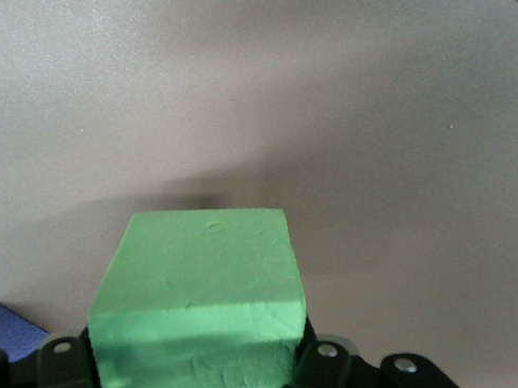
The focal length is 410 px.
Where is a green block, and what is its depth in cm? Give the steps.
Pixel: (198, 313)
Endpoints: (90, 313), (305, 313)
Size in pixels = 305 - 90 = 215 px
Actual size ~ 5.9 cm
Depth = focal length * actual size / size in pixels = 410 * 5.9 / 215 = 11.3 cm
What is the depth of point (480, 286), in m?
0.225
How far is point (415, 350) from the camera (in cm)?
24.0
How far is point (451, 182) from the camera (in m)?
0.204
